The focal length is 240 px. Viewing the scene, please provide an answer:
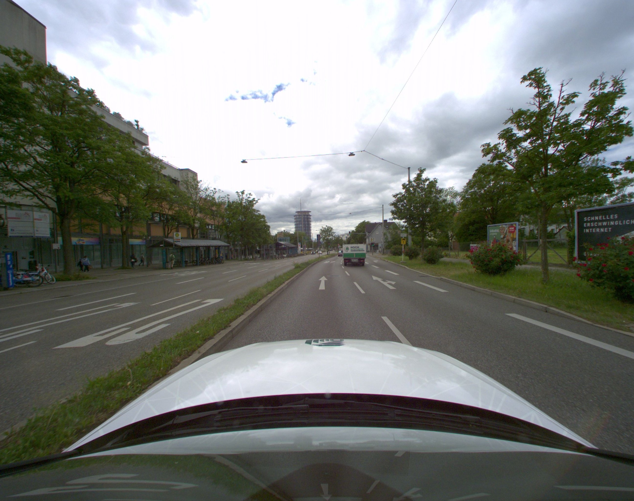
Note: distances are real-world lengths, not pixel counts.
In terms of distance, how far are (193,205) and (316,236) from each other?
2092 cm

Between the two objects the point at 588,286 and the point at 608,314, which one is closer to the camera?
the point at 608,314

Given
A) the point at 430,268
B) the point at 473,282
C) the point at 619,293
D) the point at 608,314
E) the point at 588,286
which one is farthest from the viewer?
the point at 430,268

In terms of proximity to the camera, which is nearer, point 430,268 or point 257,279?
point 257,279

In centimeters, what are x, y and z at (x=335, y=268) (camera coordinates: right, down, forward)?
(115, 163, 1993)

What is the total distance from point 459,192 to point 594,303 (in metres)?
56.1

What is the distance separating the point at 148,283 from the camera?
14.8m

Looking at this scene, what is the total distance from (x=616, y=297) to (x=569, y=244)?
10.0 m

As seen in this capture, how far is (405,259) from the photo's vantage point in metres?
27.3

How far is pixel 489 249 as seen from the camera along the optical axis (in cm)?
1069

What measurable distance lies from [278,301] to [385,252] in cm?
4780

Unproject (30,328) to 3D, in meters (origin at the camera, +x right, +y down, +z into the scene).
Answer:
(-6.86, 1.85, 5.59)

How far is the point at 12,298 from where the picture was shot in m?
10.4

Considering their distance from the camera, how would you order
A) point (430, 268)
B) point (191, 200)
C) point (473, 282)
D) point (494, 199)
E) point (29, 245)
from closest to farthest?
point (473, 282)
point (430, 268)
point (29, 245)
point (191, 200)
point (494, 199)

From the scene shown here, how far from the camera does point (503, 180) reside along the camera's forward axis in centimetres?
981

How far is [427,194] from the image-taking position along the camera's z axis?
823 inches

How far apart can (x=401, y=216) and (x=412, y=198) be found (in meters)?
3.65

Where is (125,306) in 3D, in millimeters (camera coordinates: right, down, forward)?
(-6407, 1851, 7737)

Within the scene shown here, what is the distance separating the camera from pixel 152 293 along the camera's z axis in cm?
1035

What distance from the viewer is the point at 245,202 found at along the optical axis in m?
48.4

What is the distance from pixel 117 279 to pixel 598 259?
23.6 metres

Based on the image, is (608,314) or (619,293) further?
(619,293)

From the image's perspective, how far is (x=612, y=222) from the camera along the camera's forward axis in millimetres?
11055
